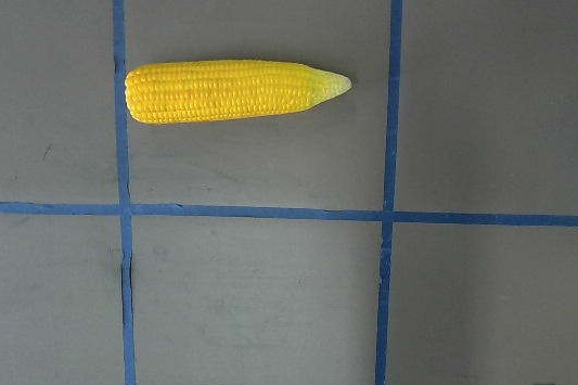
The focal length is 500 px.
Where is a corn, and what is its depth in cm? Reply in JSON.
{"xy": [220, 89], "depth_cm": 39.9}
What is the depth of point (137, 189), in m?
0.458
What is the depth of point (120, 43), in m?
0.440
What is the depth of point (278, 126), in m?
0.448
